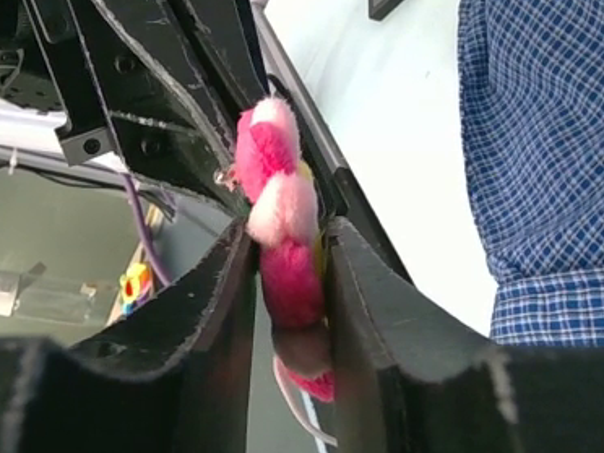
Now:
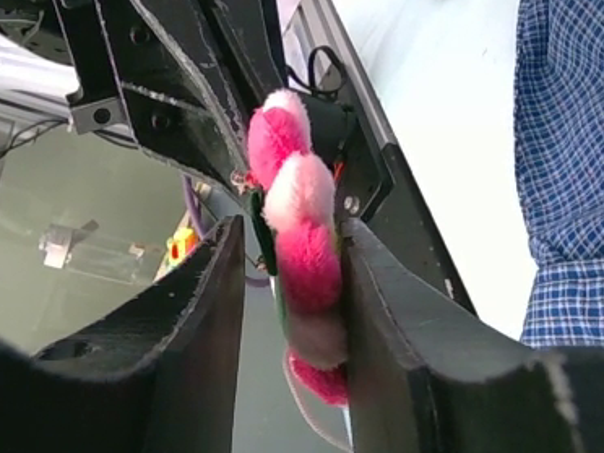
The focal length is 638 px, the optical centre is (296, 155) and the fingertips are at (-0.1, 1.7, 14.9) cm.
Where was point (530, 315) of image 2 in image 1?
[494, 332]
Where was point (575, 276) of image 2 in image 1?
[534, 292]
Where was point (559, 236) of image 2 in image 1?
[515, 252]
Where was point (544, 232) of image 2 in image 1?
[501, 250]
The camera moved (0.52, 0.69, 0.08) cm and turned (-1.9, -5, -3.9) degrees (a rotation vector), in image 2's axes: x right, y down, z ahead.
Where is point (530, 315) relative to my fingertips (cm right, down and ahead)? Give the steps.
Same point in image 1: (494, 332)
Lens distortion: small
Without the rotation = (494, 332) rotated by (1.9, 5, 3.9) degrees = (542, 330)
Parallax in y = 330 - 315 = 15 px
Pixels from centre = 330 - 155 = 175 px
Depth = (focal length × move down - pixels from centre × move ahead) / parallax = (638 × 0.69 - 175 × 0.08) / 15 = (440.22 - 14) / 15 = 426.22 / 15 = 28.4 cm
Right of the camera = (x - centre x) × depth / focal length = (530 - 296) × 28.4 / 638 = 10.4 cm
Down from the camera = (y - centre y) × depth / focal length = (315 - 155) × 28.4 / 638 = 7.1 cm
From the fingertips = (right, down, depth) - fingertips = (10.4, 7.1, 28.4) - (-0.1, 1.7, 14.9) = (10.5, 5.4, 13.5) cm
Would the fingertips close on that exact spot? no
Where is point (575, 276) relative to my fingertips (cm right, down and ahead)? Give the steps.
Same point in image 1: (534, 292)
Lens distortion: small
Without the rotation = (534, 292) rotated by (1.9, 5, 3.9) degrees = (588, 293)
Parallax in y = 293 - 276 = 17 px
Pixels from centre = 293 - 155 = 138 px
Depth = (focal length × move down - pixels from centre × move ahead) / parallax = (638 × 0.69 - 138 × 0.08) / 17 = (440.22 - 11.04) / 17 = 429.18 / 17 = 25.2 cm
Right of the camera = (x - centre x) × depth / focal length = (575 - 296) × 25.2 / 638 = 11.0 cm
Down from the camera = (y - centre y) × depth / focal length = (276 - 155) × 25.2 / 638 = 4.8 cm
From the fingertips = (right, down, depth) - fingertips = (11.0, 4.8, 25.2) - (-0.1, 1.7, 14.9) = (11.1, 3.1, 10.3) cm
Would the fingertips close on that exact spot? no
